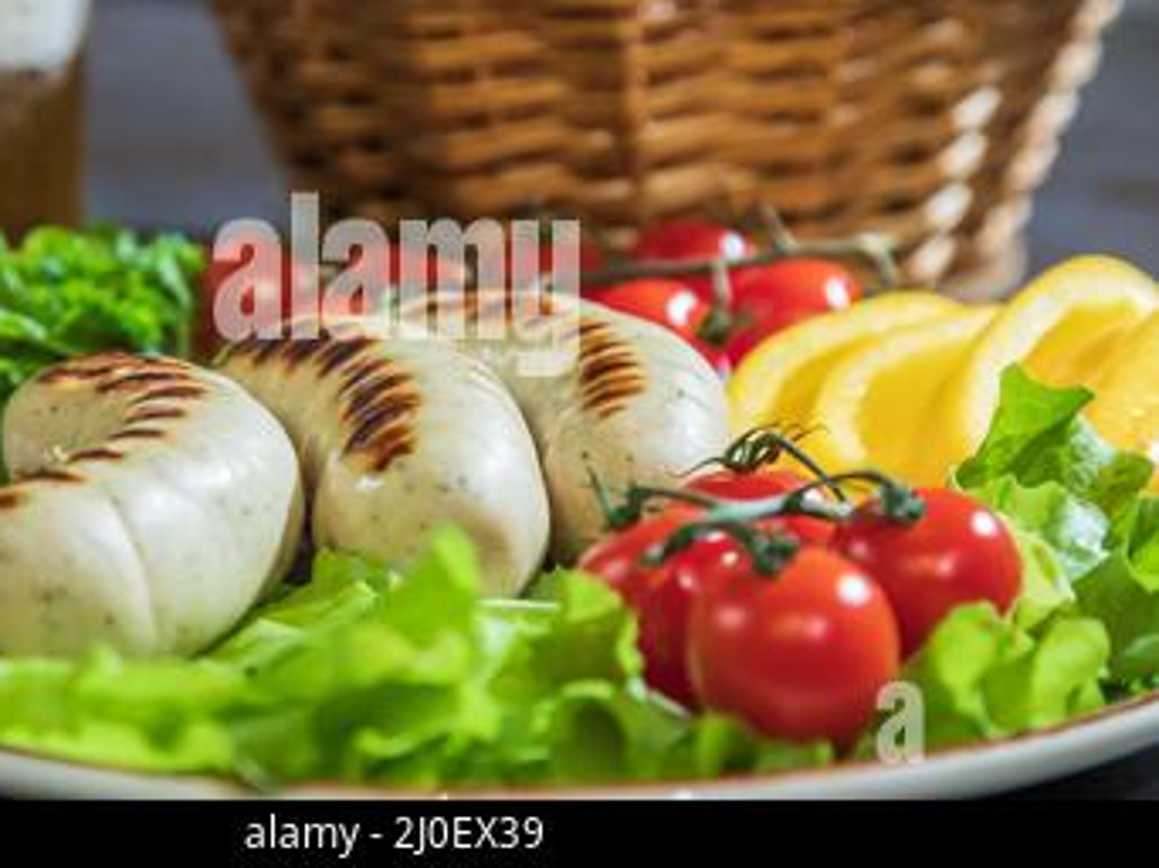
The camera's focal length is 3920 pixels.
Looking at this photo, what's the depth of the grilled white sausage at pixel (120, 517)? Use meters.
Around 0.587m
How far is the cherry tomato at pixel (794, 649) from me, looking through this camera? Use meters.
Around 0.554m
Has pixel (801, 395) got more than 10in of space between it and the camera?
Yes
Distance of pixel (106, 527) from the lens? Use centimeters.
Around 58.5cm
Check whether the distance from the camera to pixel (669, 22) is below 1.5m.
Yes
